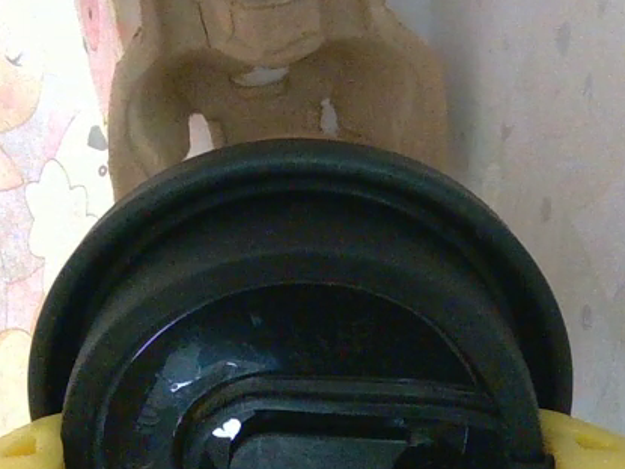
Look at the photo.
From this vantage point, how far off is the brown pulp tray located at [265, 49]?
A) 32.1cm B) 62.4cm C) 16.5cm
-> C
please estimate depth for the takeout coffee located at [295, 382]
A) 7.5cm B) 14.9cm
-> A
At what distance from the camera does the surface at [354, 448] appear?
A) 3.2cm B) 5.0cm C) 11.9cm D) 7.7cm
-> D
What's the range from the camera to the surface at [548, 343]?
A) 13.5cm B) 19.6cm C) 9.3cm
-> C
the depth at the surface at [493, 376]?
A) 3.6cm B) 7.5cm
-> B
